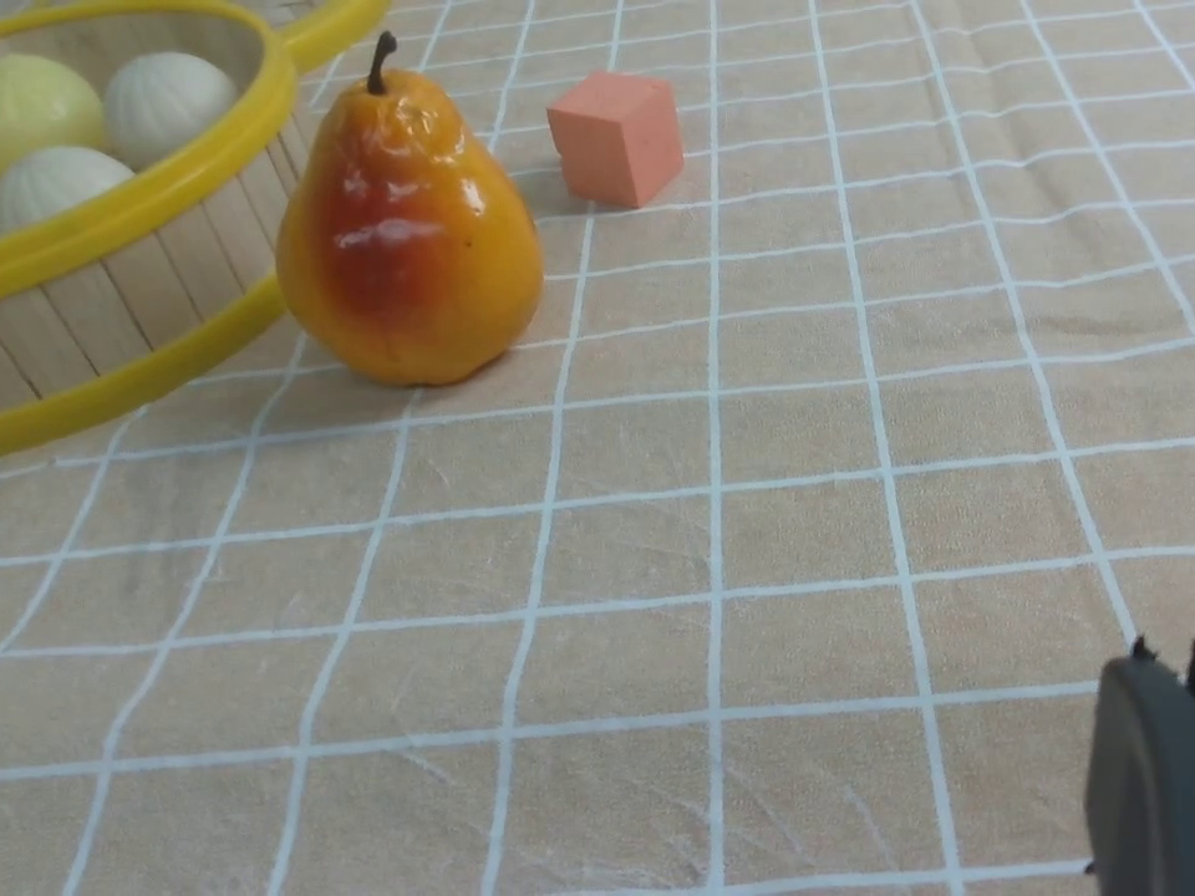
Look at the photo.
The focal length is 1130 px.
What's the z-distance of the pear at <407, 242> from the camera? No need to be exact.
The depth is 33 centimeters.

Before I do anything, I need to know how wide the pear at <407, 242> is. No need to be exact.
Probably around 8 centimeters.

